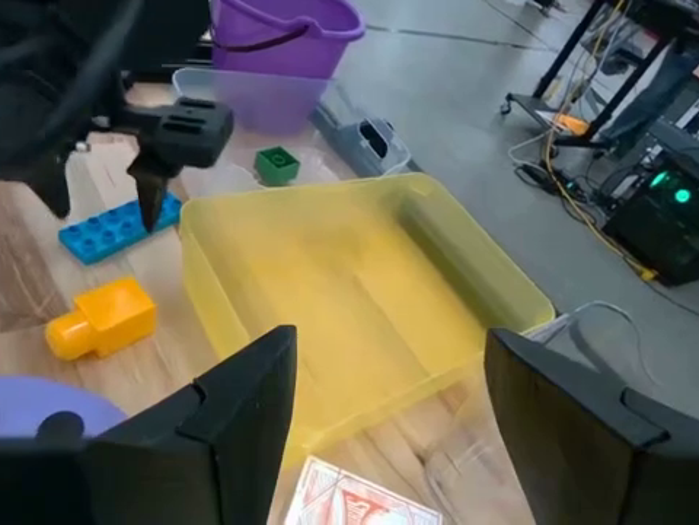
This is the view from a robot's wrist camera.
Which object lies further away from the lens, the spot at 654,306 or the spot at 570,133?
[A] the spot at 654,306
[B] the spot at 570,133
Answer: B
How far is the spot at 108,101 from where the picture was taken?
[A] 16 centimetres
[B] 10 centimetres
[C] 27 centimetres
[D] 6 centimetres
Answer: C
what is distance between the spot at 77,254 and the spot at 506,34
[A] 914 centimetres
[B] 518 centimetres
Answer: B
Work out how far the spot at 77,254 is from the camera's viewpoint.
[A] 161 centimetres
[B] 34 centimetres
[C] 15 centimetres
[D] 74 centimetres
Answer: B
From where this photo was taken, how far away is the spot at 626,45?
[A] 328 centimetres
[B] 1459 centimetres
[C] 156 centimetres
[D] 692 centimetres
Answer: A
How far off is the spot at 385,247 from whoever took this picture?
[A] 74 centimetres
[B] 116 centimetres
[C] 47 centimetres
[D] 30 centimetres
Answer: C
